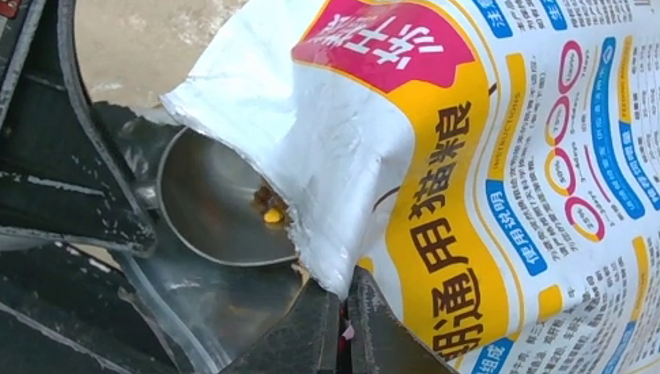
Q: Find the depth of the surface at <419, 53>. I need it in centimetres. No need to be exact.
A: Its depth is about 16 centimetres.
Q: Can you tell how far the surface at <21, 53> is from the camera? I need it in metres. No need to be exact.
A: The surface at <21, 53> sits about 0.22 metres away.
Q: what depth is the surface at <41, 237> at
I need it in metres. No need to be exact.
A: It's roughly 0.25 metres from the lens.
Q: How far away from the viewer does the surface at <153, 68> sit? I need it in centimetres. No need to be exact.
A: Looks like 44 centimetres.
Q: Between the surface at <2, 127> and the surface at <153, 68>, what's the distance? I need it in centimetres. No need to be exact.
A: Looks like 22 centimetres.
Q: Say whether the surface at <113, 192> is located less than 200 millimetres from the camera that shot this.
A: nope
